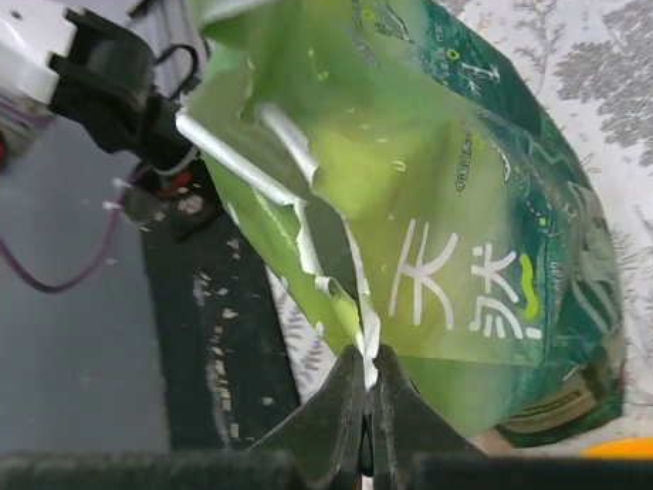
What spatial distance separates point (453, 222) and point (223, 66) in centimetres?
8.0

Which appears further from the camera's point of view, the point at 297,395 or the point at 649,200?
the point at 297,395

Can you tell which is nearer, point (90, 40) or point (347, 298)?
point (347, 298)

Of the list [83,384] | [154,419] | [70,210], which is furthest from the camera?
[70,210]

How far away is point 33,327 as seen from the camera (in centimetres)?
62.4

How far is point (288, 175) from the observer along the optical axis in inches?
5.48

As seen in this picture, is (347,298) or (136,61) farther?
(136,61)

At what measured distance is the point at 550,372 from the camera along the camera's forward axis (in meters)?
0.184

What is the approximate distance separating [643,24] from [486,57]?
0.686 ft

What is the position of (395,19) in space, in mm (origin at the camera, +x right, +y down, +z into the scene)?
(24, -76, 193)

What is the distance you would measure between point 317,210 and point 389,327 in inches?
1.44

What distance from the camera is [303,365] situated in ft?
1.292

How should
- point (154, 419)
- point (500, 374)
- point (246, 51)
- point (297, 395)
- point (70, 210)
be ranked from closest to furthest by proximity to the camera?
point (246, 51) → point (500, 374) → point (297, 395) → point (154, 419) → point (70, 210)

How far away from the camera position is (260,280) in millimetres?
457

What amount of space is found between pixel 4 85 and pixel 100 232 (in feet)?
0.624

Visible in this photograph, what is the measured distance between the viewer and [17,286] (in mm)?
680

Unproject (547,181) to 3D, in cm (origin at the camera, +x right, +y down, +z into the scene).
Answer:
(8.3, -2.4, 20.6)

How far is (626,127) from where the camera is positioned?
0.332 m

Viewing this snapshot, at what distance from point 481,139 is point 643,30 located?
0.254m

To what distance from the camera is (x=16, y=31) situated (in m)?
0.440

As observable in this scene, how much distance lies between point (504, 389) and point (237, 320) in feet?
1.010

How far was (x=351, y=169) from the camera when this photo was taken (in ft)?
0.475

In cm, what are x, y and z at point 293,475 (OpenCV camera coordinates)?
(-0.2, 1.6, 3.7)
